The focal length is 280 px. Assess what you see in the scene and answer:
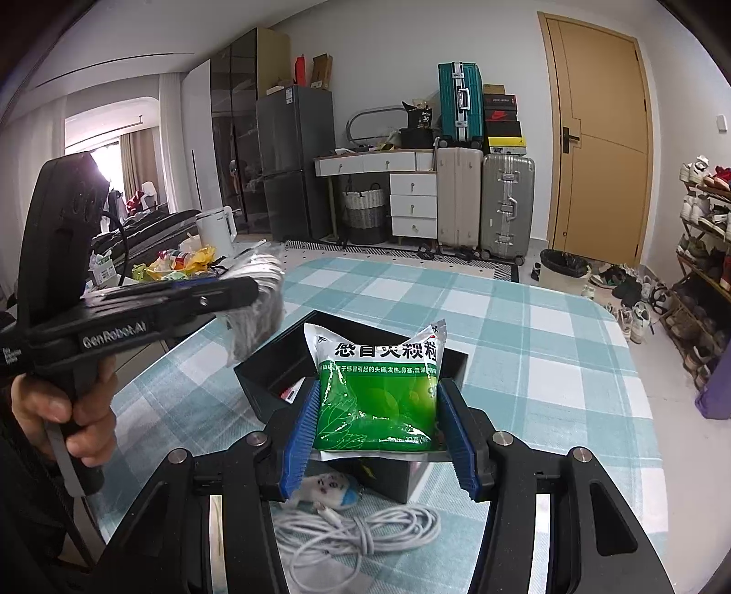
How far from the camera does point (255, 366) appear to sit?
0.802 feet

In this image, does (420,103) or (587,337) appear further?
(420,103)

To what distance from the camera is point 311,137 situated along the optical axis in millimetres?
1954

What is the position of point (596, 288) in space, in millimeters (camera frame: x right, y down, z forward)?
(1359, -177, 1369)

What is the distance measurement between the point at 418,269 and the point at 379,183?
194.4cm

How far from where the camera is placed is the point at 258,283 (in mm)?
171

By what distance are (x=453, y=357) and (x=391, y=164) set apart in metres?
1.877

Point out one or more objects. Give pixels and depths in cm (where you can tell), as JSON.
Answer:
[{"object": "coiled white cable", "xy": [361, 530]}, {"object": "black box", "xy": [270, 366], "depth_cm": 26.2}]

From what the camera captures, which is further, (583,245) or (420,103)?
(583,245)

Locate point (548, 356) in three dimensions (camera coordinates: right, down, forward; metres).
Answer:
(0.227, 0.053, 0.326)

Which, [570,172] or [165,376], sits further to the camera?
[570,172]

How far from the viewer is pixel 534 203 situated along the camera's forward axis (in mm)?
1860

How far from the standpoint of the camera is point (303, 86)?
1.665m

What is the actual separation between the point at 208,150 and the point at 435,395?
348.2 centimetres

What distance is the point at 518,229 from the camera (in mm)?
1601

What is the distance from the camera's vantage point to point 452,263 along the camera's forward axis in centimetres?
177.3

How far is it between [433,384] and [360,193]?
2056 mm

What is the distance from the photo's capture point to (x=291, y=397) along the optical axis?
0.850 feet
